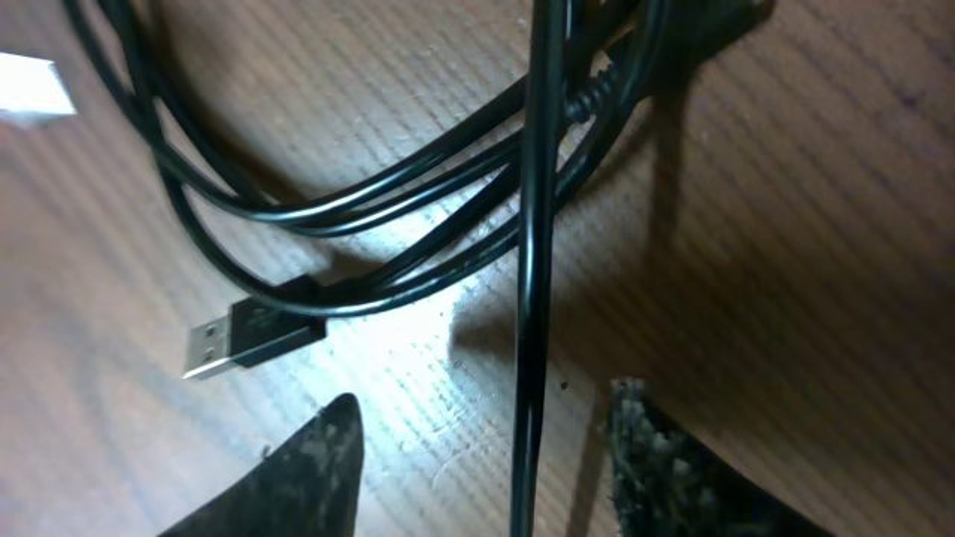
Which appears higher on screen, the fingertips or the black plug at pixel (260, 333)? the black plug at pixel (260, 333)
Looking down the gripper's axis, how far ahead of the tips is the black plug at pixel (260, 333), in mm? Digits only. 33
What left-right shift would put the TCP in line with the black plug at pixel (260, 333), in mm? left by 55
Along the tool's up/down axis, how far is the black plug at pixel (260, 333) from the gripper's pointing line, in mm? up by 4
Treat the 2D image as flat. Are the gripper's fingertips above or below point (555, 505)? above
